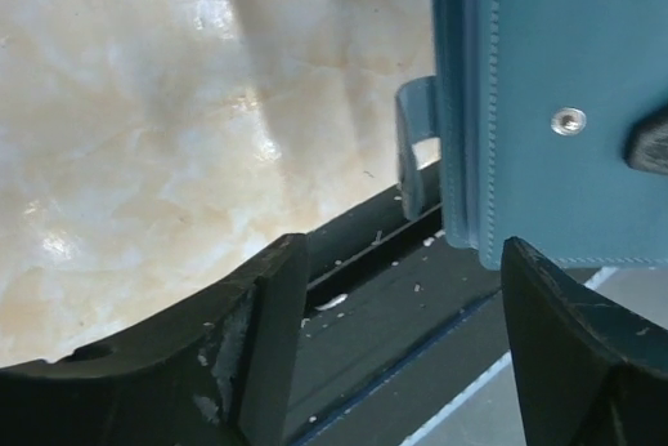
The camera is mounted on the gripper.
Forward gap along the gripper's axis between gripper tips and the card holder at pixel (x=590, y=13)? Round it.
Looks like 4 cm.
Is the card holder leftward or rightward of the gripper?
That's right.
